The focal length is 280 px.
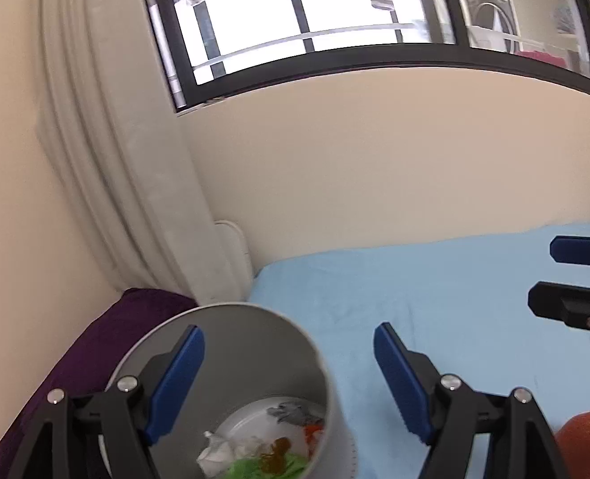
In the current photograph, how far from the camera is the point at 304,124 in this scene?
2.051 ft

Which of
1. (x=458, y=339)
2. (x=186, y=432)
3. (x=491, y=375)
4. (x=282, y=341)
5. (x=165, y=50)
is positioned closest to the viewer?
(x=282, y=341)

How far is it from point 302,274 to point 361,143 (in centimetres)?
38.0

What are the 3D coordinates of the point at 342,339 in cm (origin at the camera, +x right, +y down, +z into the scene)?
(9.9, 20.5, 53.1)

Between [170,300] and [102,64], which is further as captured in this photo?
[170,300]

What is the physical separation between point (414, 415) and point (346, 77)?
2.171ft

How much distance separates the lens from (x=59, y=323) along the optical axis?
1.719 ft

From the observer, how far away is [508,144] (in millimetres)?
553

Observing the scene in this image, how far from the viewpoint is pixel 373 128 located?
0.61 metres

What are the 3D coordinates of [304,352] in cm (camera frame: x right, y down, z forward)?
(1.0, 10.9, 24.9)

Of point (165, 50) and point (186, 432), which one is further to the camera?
point (165, 50)

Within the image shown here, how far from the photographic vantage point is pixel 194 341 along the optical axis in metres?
0.10

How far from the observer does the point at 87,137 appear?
1.623ft

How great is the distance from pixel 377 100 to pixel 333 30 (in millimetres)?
298

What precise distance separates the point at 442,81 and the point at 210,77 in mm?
620

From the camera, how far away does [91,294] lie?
0.66 metres

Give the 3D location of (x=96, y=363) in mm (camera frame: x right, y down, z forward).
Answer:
(-443, 268, 443)

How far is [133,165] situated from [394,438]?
0.71 meters

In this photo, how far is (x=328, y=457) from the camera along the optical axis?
14.4 centimetres

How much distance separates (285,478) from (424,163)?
737mm

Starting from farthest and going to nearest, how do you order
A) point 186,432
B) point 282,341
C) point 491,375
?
point 491,375 → point 186,432 → point 282,341

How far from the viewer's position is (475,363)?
39.4 centimetres

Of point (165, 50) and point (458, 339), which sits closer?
point (458, 339)
